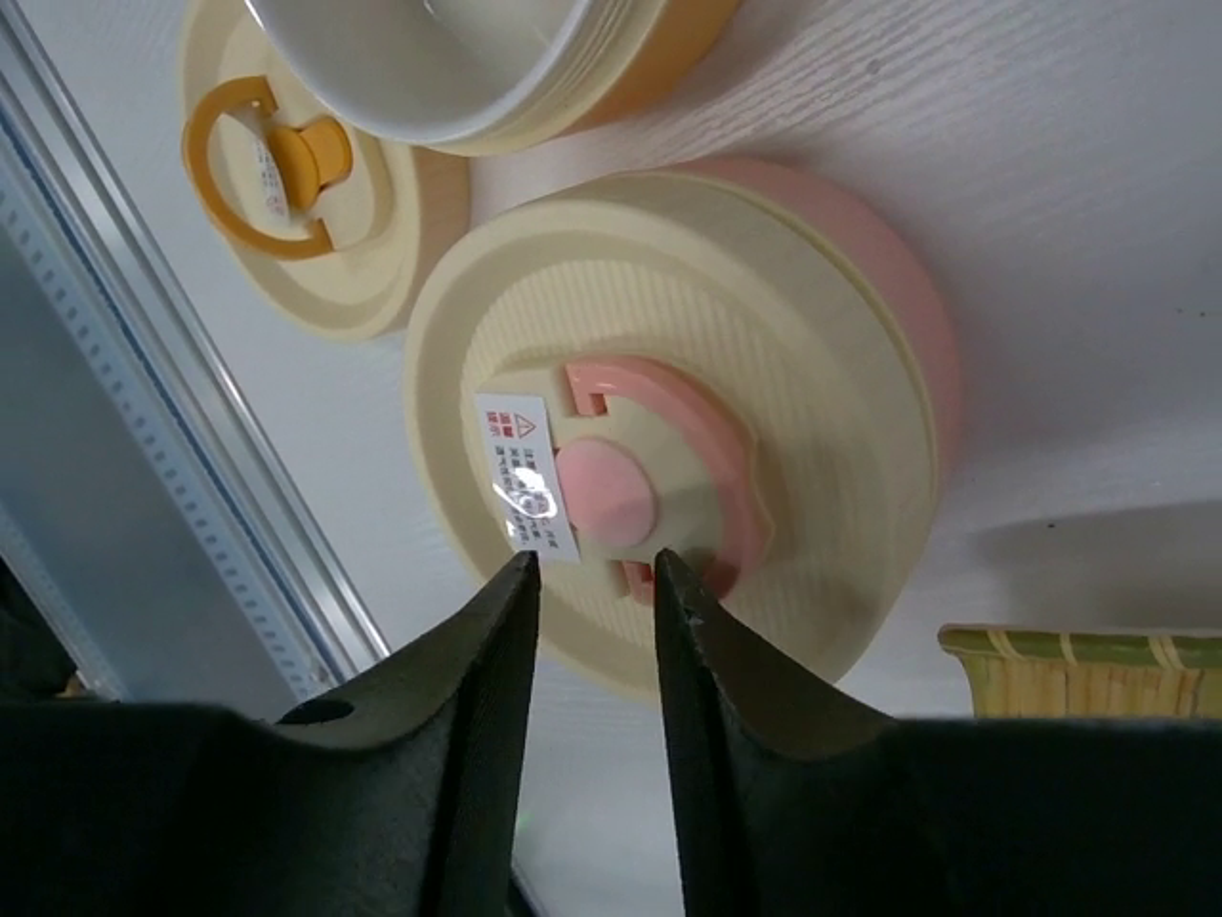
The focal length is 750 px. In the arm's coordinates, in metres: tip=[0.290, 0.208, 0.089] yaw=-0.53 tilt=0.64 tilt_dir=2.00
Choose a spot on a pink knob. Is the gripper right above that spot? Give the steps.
Pink knob: at (629, 488)
Going straight down, the gripper lands at: (618, 540)
Error right in the image ≈ 0.002 m
Error up in the image ≈ 0.014 m
Image right, in the arm's axes = (cos(yaw), sin(yaw)) = (cos(-0.53), sin(-0.53)) = (0.863, -0.506)
Image up, in the arm's axes = (-sin(yaw), cos(yaw)) = (0.506, 0.863)
Move = error right * image right + error up * image up = 0.002 * (0.863, -0.506) + 0.014 * (0.506, 0.863) = (0.009, 0.011) m
Target = tip + move = (0.290, 0.208) + (0.009, 0.011) = (0.299, 0.219) m
Distance to move = sqrt(0.009^2 + 0.011^2) = 0.014 m
Lined up (within 0.02 m)? 0.014 < 0.02, so yes
